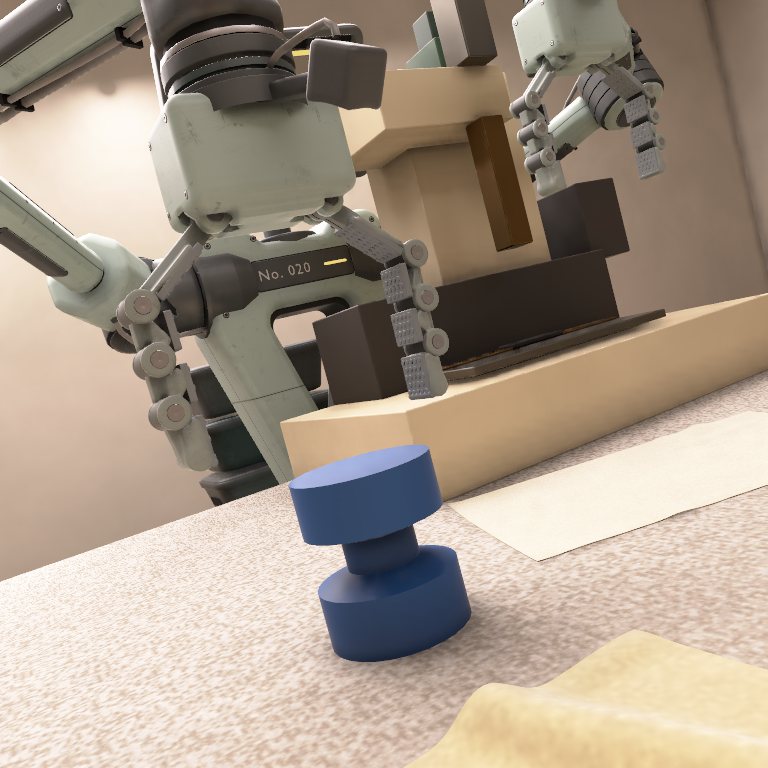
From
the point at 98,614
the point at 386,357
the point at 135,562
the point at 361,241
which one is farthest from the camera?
the point at 386,357

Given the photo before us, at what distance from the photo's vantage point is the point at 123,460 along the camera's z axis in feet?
5.305

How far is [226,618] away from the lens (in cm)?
43.8

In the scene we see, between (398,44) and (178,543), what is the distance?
176.9cm

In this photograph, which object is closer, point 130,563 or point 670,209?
point 130,563

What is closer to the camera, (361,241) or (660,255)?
(361,241)

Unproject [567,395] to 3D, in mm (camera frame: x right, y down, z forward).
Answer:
(165, 10, 654)

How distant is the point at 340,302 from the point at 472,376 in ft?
1.067

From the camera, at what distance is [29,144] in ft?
5.164

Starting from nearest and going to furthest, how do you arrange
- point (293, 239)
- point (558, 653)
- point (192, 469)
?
1. point (558, 653)
2. point (192, 469)
3. point (293, 239)

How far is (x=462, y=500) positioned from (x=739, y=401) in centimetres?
29.4

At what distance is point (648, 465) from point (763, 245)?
2648 mm

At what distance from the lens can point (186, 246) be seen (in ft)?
1.074

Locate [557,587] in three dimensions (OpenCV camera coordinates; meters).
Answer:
(0.084, 0.099, 0.354)

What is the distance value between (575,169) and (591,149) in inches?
4.28

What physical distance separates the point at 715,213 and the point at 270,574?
2.632 metres

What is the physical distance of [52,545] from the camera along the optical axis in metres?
1.536

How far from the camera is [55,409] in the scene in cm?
155.9

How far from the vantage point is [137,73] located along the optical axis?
1697 mm

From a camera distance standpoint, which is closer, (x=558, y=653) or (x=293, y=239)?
(x=558, y=653)

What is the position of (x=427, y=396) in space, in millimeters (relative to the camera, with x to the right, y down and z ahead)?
(23, 7, 382)

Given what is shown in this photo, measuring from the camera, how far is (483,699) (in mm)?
244

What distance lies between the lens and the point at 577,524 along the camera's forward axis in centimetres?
43.9
